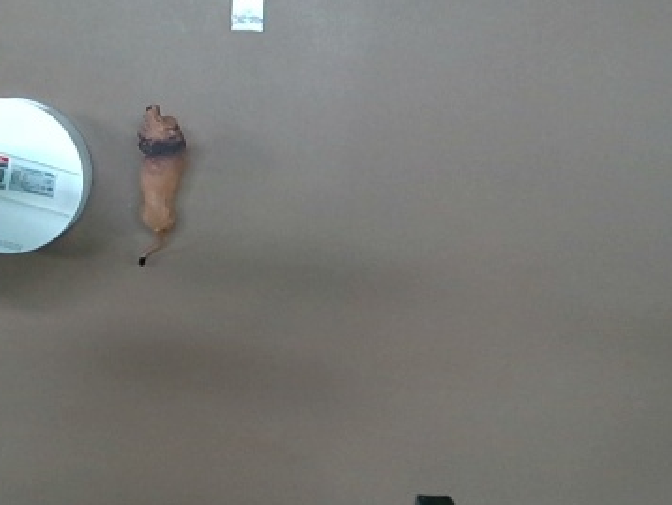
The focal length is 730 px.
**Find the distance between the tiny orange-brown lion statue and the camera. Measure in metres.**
0.511 meters.

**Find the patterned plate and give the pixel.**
No patterned plate visible.

